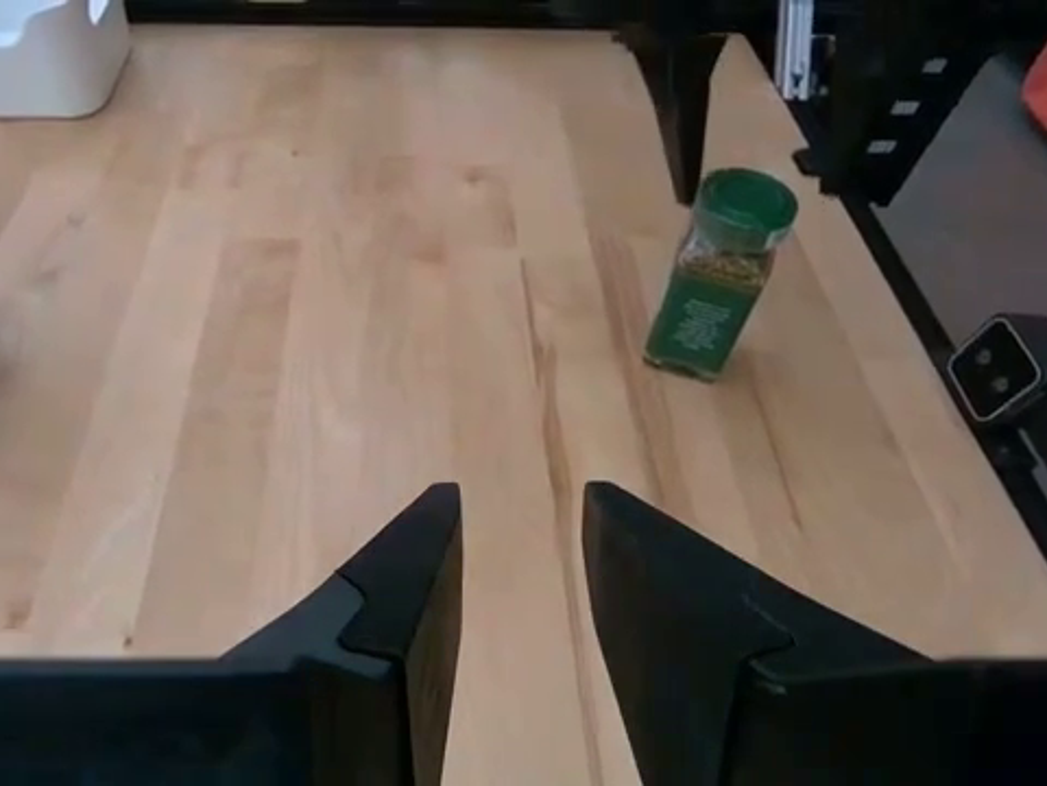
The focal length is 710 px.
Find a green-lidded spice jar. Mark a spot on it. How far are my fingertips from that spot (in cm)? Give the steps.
Where the fingertips would meet: pixel (515, 525), depth ≈ 11.0 cm
Green-lidded spice jar: pixel (747, 206), depth ≈ 31.8 cm
Forward = object depth - fingertip depth = 31.8 - 11.0 = 20.8 cm
Right of the fingertips ≈ 12.4 cm
Down from the fingertips ≈ -10.7 cm
Total distance = √(forward² + right² + down²) = √(20.8² + 12.4² + (-10.7)²) = 26.5 cm
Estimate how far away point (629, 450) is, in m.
0.362
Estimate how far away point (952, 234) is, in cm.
179.4
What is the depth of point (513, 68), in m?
0.590
